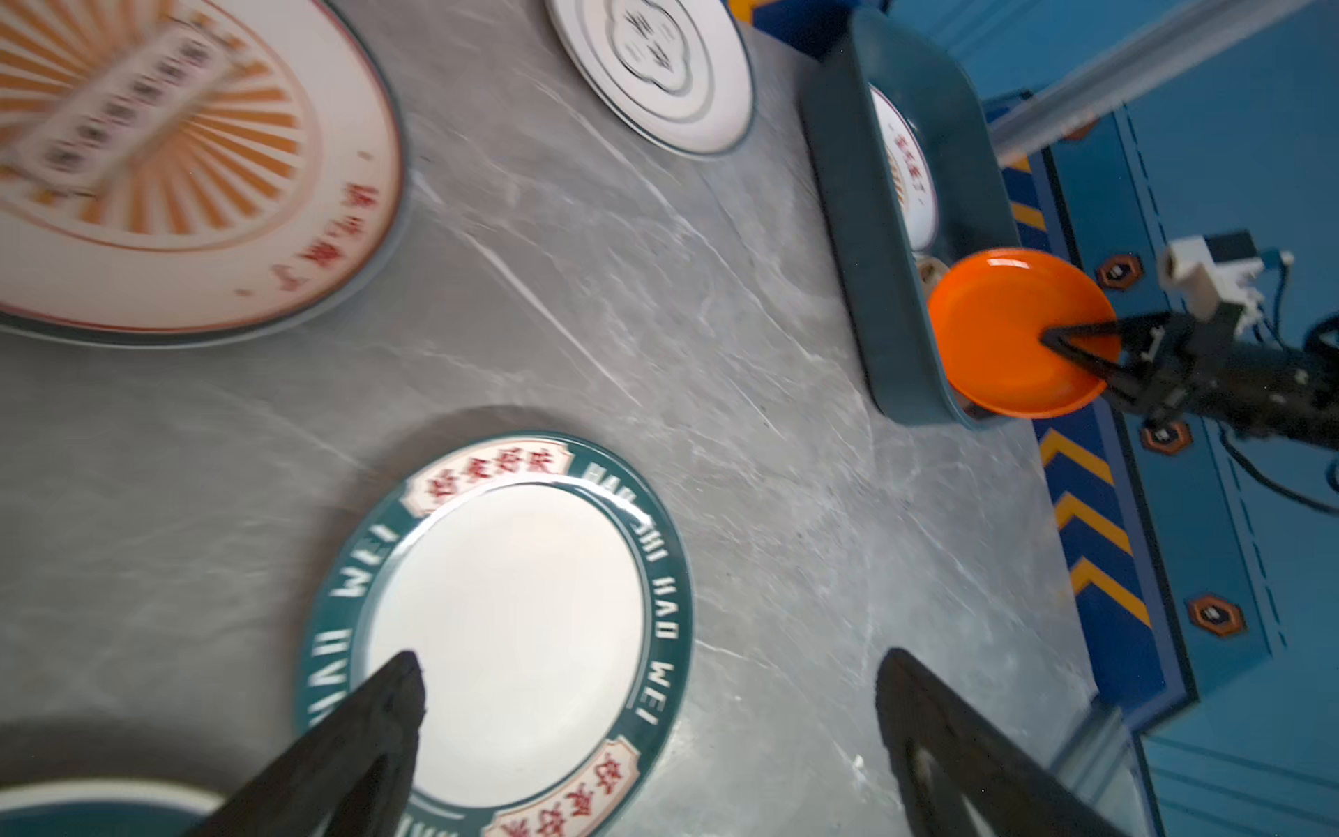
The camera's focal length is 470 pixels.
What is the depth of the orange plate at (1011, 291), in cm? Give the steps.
True span ≈ 14.6 cm
Opposite edges: (1006, 414), (1030, 250)
Span in the image = √((1030 - 1006)² + (414 - 250)²) = 166 px
Depth = focal length × true span / span in the image = 470 × 14.6 / 166 = 41.3 cm
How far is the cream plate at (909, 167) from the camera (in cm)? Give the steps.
True span ≈ 15.0 cm
Opposite edges: (891, 104), (930, 247)
Span in the image = √((930 - 891)² + (247 - 104)²) = 148 px
Depth = focal length × true span / span in the image = 470 × 15.0 / 148 = 47.6 cm
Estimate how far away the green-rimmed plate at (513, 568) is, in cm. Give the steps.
True span ≈ 17.7 cm
Opposite edges: (313, 611), (689, 659)
Span in the image = √((689 - 313)² + (659 - 611)²) = 379 px
Depth = focal length × true span / span in the image = 470 × 17.7 / 379 = 21.9 cm
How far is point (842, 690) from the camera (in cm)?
34.3
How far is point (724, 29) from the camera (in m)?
0.386
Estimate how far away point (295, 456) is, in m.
0.195
